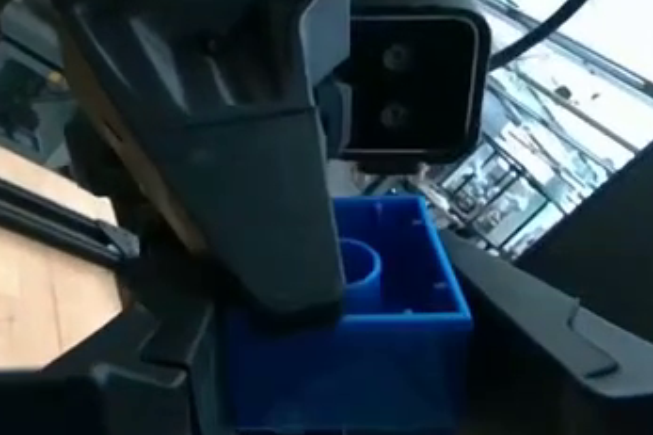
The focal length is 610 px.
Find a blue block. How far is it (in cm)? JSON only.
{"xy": [369, 375], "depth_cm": 8.2}
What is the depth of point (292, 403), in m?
0.08
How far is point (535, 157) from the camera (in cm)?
421.3
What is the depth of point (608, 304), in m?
1.31
